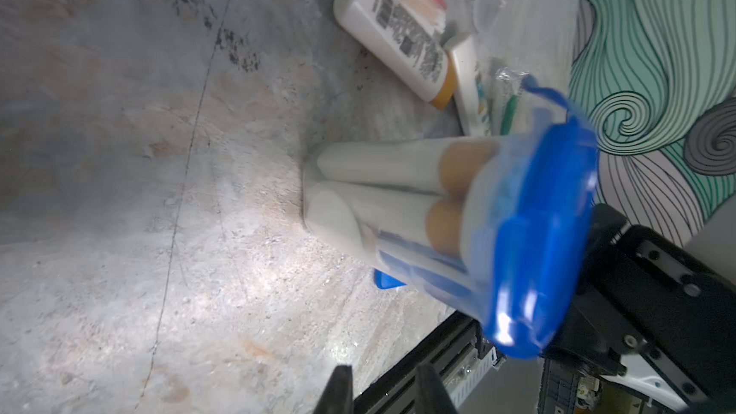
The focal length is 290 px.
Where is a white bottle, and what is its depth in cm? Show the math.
Location: (372, 16)
Edges: (376, 56), (413, 18)
Span in pixels = √((413 − 376)² + (56 − 18)²) = 53 px
Real span ≈ 3.5 cm
Distance = focal length × real span / span in pixels = 290 × 3.5 / 53 = 19.2 cm
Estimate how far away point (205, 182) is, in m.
0.151
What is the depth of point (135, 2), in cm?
12.3
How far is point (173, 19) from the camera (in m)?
0.132
